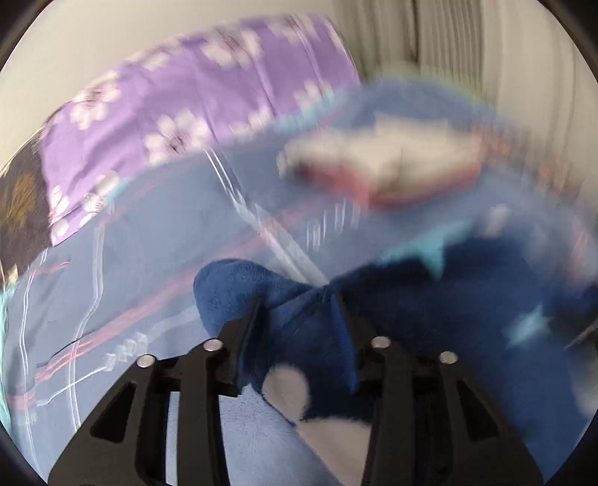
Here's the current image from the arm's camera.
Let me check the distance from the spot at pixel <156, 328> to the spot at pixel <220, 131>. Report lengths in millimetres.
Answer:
The straight-line distance between the spot at pixel <156, 328> and the spot at pixel <220, 131> is 748mm.
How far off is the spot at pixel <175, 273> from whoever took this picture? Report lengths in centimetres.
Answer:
The range from the camera to the spot at pixel <175, 273> is 24cm.
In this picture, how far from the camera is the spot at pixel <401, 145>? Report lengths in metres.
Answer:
The camera is separated from the spot at pixel <401, 145> by 0.24m.
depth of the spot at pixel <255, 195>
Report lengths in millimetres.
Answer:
The spot at pixel <255, 195> sits 382mm from the camera.
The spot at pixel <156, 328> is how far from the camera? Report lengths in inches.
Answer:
The spot at pixel <156, 328> sits 7in from the camera.
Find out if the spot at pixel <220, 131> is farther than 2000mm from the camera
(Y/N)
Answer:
N.
